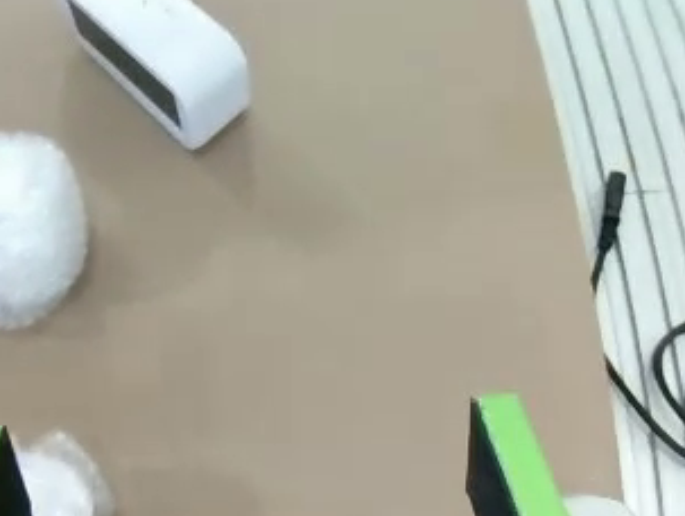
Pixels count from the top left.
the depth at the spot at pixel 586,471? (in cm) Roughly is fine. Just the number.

44

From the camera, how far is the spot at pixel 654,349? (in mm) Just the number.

594

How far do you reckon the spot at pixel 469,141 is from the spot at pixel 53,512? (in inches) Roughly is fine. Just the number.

13

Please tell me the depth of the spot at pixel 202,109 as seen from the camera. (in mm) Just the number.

463

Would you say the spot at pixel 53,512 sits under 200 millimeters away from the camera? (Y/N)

N

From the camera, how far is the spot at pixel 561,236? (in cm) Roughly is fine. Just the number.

49

